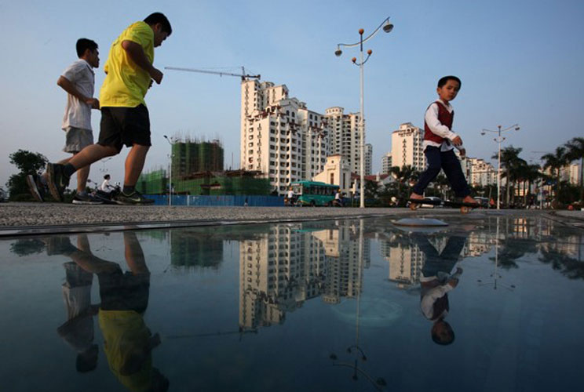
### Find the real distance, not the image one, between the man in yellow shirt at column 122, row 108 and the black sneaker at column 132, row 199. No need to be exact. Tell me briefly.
~0.7 metres

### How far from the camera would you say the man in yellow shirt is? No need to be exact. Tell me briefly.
It's roughly 2.7 metres from the lens.

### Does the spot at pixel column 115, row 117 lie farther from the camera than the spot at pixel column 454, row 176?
no

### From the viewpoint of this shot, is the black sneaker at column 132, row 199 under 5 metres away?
yes

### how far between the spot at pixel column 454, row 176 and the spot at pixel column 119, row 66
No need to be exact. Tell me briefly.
Around 2.9 metres.

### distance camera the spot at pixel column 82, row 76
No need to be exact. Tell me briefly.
Depth: 3.2 metres.

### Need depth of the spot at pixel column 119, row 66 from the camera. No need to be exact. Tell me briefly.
The spot at pixel column 119, row 66 sits about 2.7 metres away.

